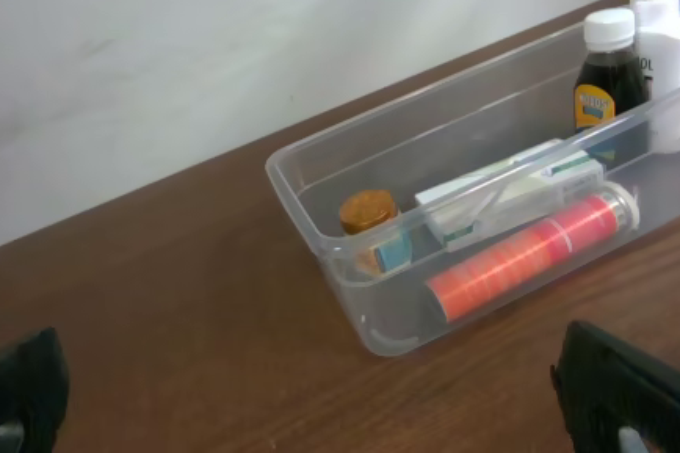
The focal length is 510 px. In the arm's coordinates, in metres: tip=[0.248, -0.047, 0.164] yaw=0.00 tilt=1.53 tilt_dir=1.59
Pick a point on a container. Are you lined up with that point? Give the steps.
Container: pixel (483, 115)
Going straight down, the gripper lands: below the picture
Gap right in the picture ≈ 0.103 m
Gap up in the picture ≈ 0.299 m
Picture right, in the arm's axes = (cos(yaw), sin(yaw)) = (cos(0.00), sin(0.00)) = (1.000, 0.000)
Picture up, in the arm's axes = (-sin(yaw), cos(yaw)) = (0.000, 1.000)
Move = gap right · picture right + gap up · picture up = 0.103 · (1.000, 0.000) + 0.299 · (0.000, 1.000) = (0.103, 0.299) m
Goal = tip + move = (0.248, -0.047) + (0.103, 0.299) = (0.351, 0.252) m
Distance to move = √(0.103² + 0.299²) = 0.316 m
Lined up (within 0.02 m)? 0.316 ≥ 0.02, so no
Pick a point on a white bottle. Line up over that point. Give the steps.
White bottle: pixel (665, 30)
Going straight down, the gripper lands: below the picture
Gap right in the picture ≈ 0.227 m
Gap up in the picture ≈ 0.281 m
Picture right, in the arm's axes = (cos(yaw), sin(yaw)) = (cos(0.00), sin(0.00)) = (1.000, 0.000)
Picture up, in the arm's axes = (-sin(yaw), cos(yaw)) = (0.000, 1.000)
Move = gap right · picture right + gap up · picture up = 0.227 · (1.000, 0.000) + 0.281 · (0.000, 1.000) = (0.227, 0.281) m
Goal = tip + move = (0.248, -0.047) + (0.227, 0.281) = (0.475, 0.234) m
Distance to move = √(0.227² + 0.281²) = 0.361 m
Lined up before moving (within 0.02 m)? 0.361 ≥ 0.02, so no
